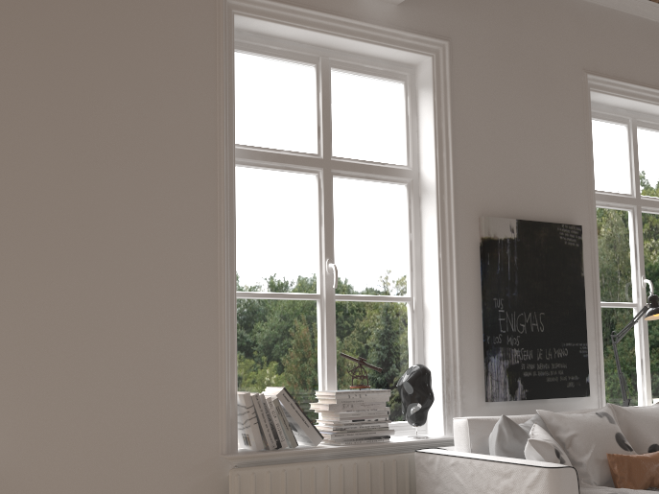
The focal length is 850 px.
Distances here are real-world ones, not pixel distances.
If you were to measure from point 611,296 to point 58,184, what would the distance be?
3201 mm

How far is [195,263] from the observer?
11.2ft

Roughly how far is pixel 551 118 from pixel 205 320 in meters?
2.25

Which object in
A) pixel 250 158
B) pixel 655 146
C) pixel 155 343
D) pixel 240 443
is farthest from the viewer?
pixel 655 146

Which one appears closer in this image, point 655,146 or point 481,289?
point 481,289

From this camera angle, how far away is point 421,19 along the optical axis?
4.18m

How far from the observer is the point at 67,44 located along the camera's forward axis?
3.29 metres

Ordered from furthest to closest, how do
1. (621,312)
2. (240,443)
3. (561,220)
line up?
(621,312)
(561,220)
(240,443)

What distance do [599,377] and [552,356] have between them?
1.29 feet

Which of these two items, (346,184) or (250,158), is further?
(346,184)

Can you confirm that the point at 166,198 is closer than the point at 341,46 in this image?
Yes

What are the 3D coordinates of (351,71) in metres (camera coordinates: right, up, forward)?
(0.11, 0.85, 4.17)

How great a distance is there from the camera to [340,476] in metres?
3.54

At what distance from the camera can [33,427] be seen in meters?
3.04

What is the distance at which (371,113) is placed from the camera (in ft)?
13.8

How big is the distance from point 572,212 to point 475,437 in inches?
61.6

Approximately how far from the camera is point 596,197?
490cm

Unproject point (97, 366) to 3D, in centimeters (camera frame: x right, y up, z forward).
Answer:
(-86, -45, 318)

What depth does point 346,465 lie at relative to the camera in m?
3.57

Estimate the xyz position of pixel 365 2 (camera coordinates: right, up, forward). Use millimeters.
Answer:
(172, 1142, 4026)

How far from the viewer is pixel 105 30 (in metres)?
3.37

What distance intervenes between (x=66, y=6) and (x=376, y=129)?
5.14 ft

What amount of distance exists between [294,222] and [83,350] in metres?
1.18
